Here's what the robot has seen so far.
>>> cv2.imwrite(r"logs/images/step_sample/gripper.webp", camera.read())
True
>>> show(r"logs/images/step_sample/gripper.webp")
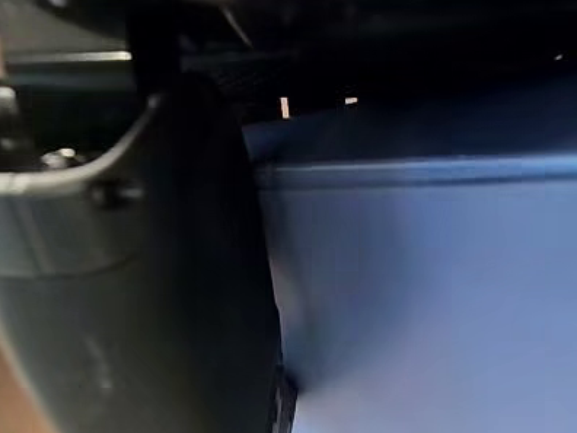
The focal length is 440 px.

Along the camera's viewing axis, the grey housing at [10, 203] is 5 centimetres out.
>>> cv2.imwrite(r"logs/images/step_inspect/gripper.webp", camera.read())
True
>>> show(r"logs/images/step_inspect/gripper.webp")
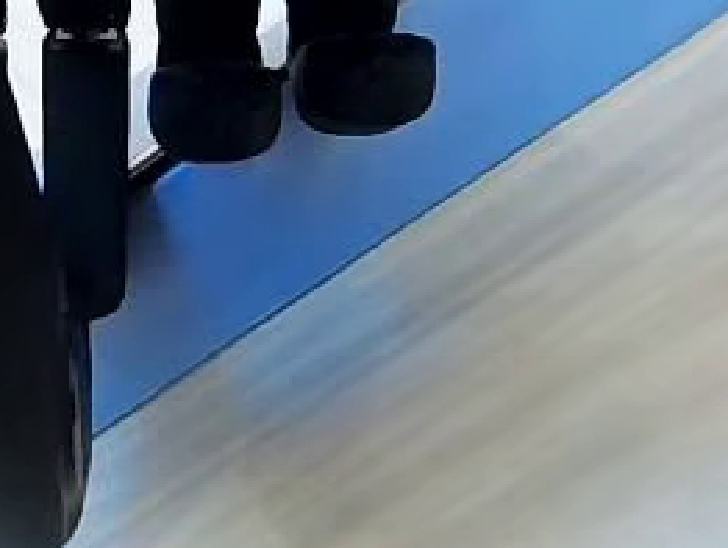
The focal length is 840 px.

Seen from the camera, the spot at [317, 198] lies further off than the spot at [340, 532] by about 5 centimetres.
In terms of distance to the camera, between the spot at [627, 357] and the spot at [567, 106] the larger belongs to the spot at [567, 106].
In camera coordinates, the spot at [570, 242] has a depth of 14 centimetres.
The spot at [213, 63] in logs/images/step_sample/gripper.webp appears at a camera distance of 7 centimetres.
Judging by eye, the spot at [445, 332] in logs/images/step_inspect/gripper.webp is 14 centimetres from the camera.
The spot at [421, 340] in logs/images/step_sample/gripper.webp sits 8 centimetres from the camera.
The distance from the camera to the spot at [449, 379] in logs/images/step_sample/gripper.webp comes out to 8 centimetres.
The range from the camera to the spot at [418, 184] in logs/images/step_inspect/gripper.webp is 17 centimetres.
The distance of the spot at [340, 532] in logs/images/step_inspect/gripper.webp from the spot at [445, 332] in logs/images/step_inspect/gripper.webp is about 4 centimetres.
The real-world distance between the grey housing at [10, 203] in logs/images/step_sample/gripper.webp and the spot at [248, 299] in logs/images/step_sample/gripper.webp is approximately 3 centimetres.
